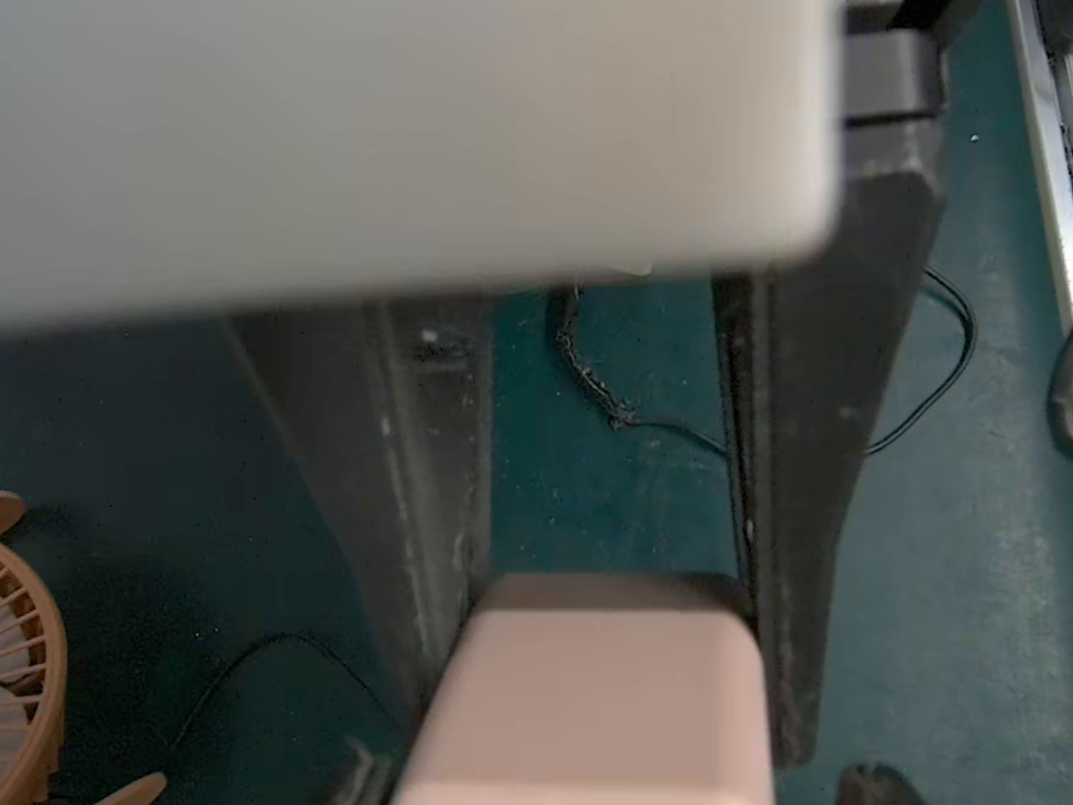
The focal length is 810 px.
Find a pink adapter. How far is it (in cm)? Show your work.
Pixel: (587, 779)
Endpoints: (392, 798), (773, 798)
Size in the image = 773 - 392 = 381 px
Physical size ≈ 3.8 cm
Distance = focal length × physical size / size in the image = 810 × 3.8 / 381 = 8.1 cm
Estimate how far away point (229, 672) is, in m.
0.331
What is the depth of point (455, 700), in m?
0.092
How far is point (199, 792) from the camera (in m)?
0.318
